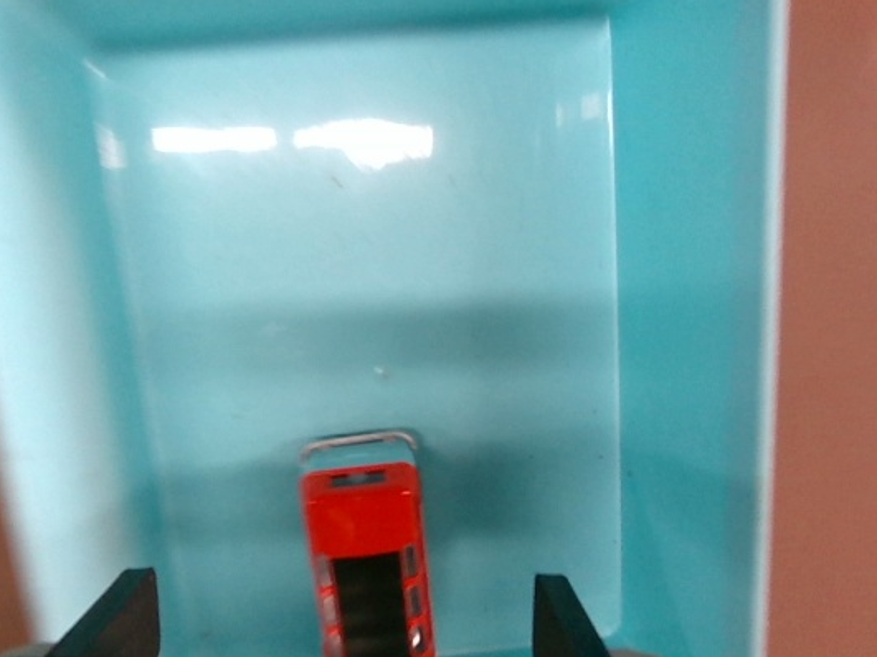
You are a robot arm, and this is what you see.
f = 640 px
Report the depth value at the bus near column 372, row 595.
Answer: About 0.252m
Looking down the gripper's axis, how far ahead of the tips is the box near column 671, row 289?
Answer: About 0.090m
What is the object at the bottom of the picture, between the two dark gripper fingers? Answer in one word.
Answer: Vehicle
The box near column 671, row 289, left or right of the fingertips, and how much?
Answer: Right 0.119m
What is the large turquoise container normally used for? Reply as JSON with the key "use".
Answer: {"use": "holding or storing things"}
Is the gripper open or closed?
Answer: Open
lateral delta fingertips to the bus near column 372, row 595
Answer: Right 0.003m
